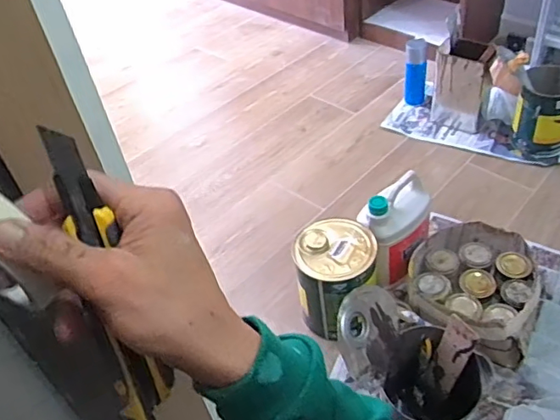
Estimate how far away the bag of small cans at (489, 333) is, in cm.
114.5
